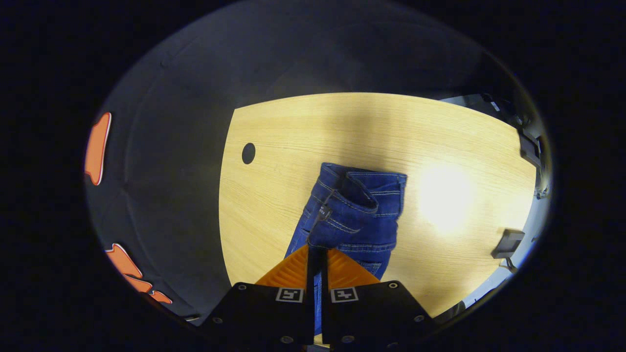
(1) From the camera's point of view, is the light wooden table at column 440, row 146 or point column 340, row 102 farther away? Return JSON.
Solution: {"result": "point column 340, row 102"}
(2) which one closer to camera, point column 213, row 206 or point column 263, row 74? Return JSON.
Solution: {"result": "point column 263, row 74"}
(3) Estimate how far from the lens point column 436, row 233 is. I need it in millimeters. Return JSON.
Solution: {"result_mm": 157}
